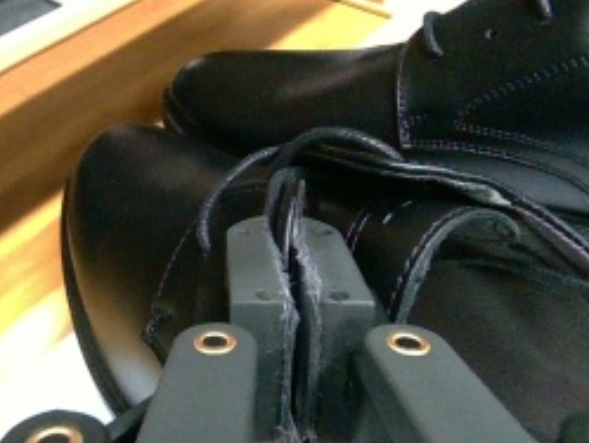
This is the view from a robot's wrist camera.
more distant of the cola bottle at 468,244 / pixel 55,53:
Not in this picture
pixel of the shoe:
124,214
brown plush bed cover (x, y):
Not in frame
